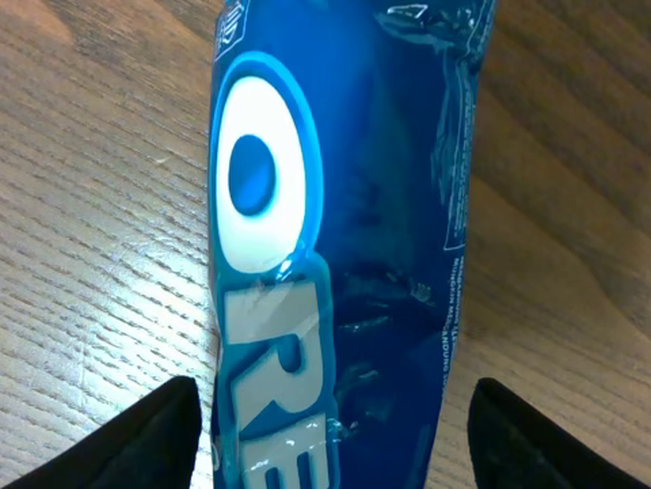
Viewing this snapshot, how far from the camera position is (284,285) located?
6.4 cm

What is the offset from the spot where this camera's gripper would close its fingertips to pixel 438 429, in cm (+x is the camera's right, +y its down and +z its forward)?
(3.0, 1.6, 2.2)

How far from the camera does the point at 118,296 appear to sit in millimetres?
107

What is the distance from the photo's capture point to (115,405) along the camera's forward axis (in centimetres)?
11.2

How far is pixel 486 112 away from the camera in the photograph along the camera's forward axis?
0.103 metres

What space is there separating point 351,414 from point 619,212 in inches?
3.41

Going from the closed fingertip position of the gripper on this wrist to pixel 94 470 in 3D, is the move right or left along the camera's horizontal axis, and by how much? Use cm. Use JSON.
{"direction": "left", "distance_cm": 3.2}

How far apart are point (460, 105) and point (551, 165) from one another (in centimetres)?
4.9

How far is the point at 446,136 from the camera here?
0.068m

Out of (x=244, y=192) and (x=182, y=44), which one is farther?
(x=182, y=44)

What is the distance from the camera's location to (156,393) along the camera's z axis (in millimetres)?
84

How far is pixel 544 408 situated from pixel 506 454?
52 mm

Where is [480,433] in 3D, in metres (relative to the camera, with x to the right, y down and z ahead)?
(0.031, 0.038, 0.087)

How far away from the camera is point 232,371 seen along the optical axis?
69 mm

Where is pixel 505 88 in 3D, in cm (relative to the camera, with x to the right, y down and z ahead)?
(4.2, -3.6, 10.2)

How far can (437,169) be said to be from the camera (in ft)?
0.224

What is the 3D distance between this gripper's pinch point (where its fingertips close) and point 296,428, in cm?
2.8

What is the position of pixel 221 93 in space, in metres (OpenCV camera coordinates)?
(-0.016, -0.024, 0.069)

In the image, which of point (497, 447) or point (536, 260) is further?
point (536, 260)

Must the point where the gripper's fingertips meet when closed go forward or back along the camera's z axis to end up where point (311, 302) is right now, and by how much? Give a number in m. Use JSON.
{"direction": "back", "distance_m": 0.031}

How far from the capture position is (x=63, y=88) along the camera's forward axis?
98 millimetres

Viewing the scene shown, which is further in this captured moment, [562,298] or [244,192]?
[562,298]

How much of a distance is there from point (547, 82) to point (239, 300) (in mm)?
87

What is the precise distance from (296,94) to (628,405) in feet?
0.397

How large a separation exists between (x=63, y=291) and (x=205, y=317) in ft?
0.113
